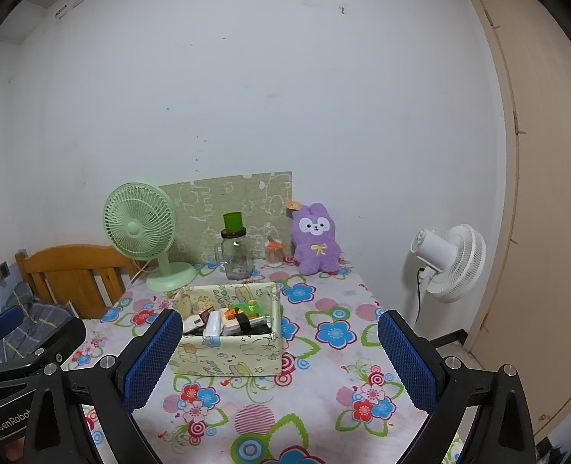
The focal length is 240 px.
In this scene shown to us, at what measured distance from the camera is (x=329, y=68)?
2.068ft

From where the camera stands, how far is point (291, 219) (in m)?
0.776

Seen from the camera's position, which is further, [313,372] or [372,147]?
[372,147]

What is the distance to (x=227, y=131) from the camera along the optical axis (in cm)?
67.2

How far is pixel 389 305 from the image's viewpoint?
92.2 centimetres

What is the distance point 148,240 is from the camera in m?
0.525

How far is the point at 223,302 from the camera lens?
444mm

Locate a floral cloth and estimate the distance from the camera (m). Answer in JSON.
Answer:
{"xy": [320, 384], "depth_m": 0.312}

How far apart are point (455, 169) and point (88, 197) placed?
1.457 m

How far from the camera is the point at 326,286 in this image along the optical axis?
597mm

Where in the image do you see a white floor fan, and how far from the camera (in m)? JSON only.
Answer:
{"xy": [451, 261], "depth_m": 0.647}

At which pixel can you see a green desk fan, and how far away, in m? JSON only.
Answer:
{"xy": [143, 230], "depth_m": 0.510}

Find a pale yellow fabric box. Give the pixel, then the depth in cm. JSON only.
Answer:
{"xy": [228, 355], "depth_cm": 31.2}

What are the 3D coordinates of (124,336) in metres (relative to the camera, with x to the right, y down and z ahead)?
(-0.368, 0.234, 0.411)

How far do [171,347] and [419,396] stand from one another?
105 millimetres

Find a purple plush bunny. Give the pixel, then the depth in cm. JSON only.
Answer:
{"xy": [317, 239], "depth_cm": 66.9}

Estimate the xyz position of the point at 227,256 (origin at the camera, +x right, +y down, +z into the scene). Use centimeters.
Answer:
(-15.8, 6.5, 63.6)

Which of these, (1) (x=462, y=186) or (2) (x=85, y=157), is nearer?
(2) (x=85, y=157)

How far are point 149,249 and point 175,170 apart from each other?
28.8 centimetres

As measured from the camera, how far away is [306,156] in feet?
2.358

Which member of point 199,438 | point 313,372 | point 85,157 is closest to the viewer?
point 199,438

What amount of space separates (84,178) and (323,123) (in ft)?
2.929
